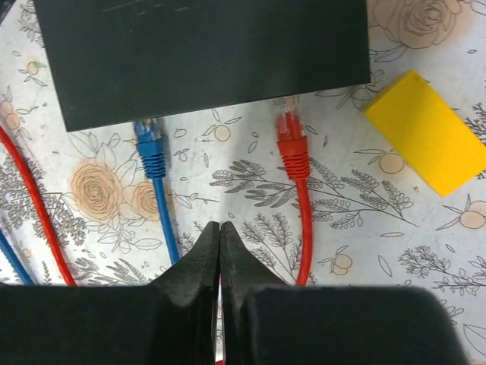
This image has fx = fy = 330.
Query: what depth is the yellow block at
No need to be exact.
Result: 0.13 m.
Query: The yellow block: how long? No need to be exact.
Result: 0.05 m.
